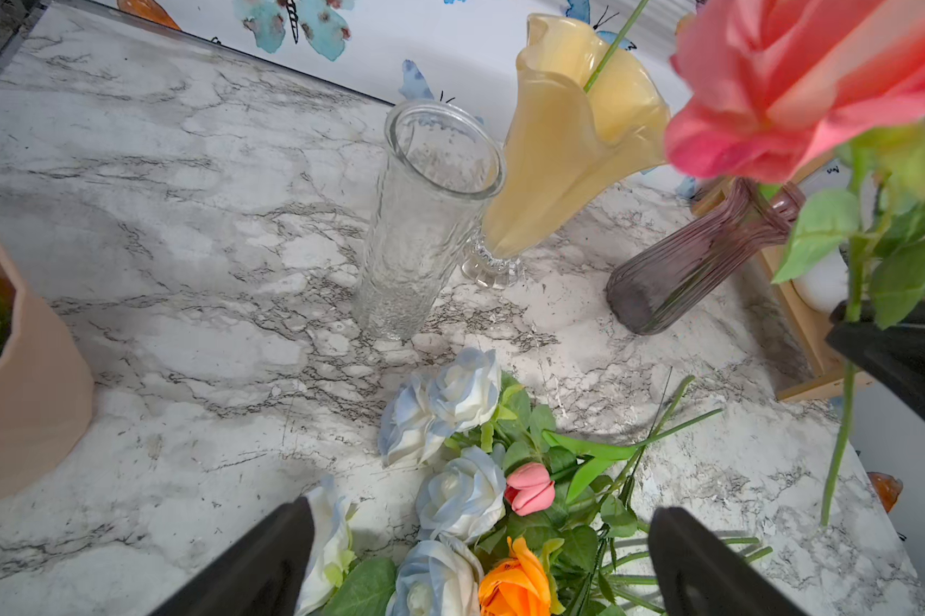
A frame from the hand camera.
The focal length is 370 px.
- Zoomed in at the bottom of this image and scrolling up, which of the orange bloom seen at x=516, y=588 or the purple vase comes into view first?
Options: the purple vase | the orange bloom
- the orange bloom
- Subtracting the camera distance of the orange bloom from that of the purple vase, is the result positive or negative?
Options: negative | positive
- positive
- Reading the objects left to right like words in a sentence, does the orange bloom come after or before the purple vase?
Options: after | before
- before
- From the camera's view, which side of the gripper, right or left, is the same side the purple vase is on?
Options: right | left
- right
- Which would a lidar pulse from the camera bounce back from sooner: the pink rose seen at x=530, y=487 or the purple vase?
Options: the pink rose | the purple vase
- the pink rose
